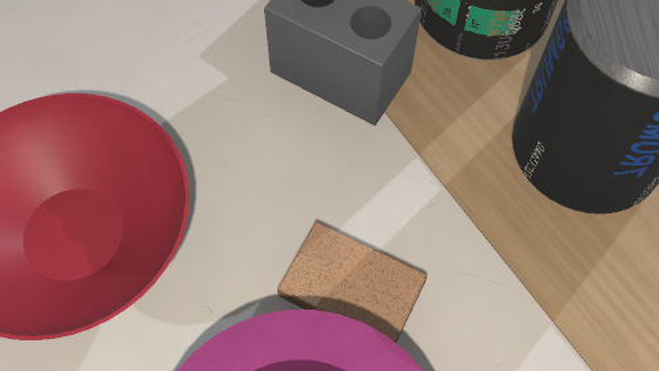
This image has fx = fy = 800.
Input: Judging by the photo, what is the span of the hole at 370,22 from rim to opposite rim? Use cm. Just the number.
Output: 1.9
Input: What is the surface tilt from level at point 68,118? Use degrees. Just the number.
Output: 46
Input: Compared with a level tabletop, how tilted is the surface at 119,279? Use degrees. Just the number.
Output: 37
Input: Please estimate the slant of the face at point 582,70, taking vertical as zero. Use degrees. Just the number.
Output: 0
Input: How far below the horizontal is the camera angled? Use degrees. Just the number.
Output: 64
